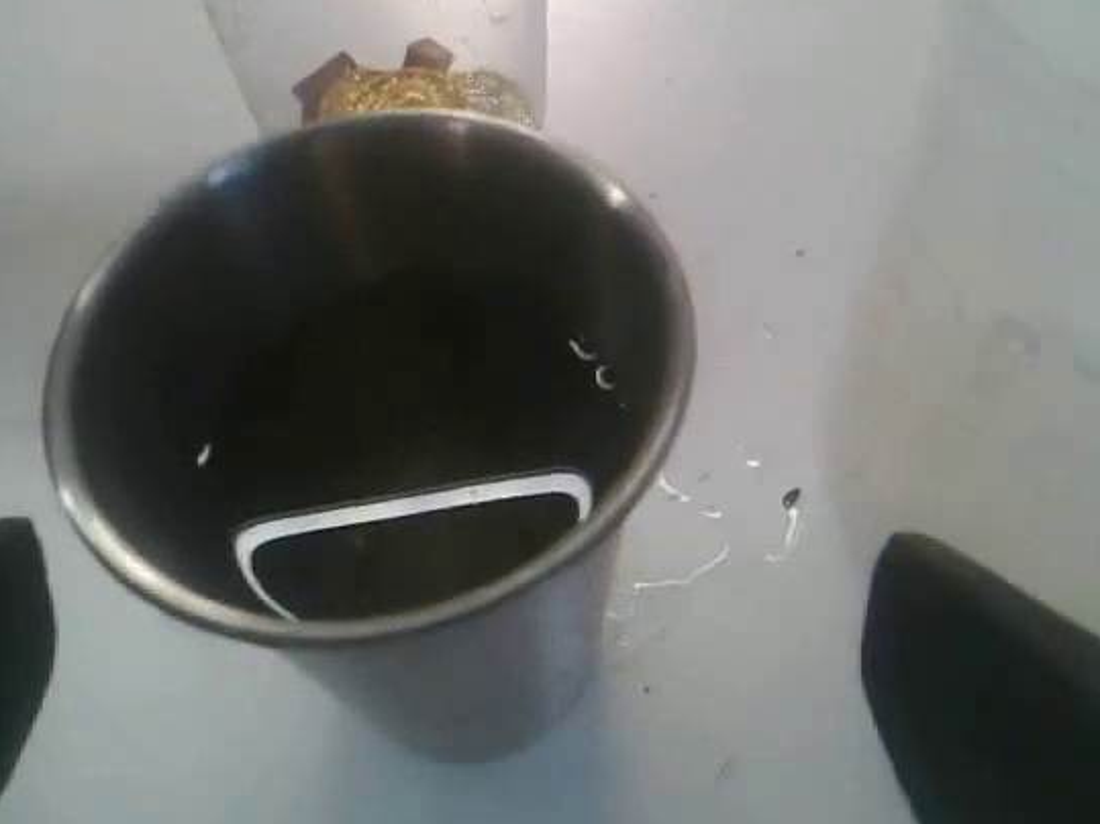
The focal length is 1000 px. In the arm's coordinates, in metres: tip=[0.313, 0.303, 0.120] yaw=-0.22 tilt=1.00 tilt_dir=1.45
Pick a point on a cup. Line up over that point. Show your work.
Cup: at (382, 276)
Spot straight below the gripper: (463, 642)
Error right in the picture ≈ -0.017 m
Error up in the picture ≈ 0.079 m
Picture right, in the arm's axes = (cos(yaw), sin(yaw)) = (cos(-0.22), sin(-0.22)) = (0.976, -0.218)
Picture up, in the arm's axes = (-sin(yaw), cos(yaw)) = (0.218, 0.976)
Move = error right * picture right + error up * picture up = -0.017 * (0.976, -0.218) + 0.079 * (0.218, 0.976) = (0.001, 0.081) m
Goal = tip + move = (0.313, 0.303) + (0.001, 0.081) = (0.314, 0.384) m
Distance to move = sqrt(0.001^2 + 0.081^2) = 0.081 m
Lined up to begin with (within 0.02 m)? 0.081 >= 0.02, so no
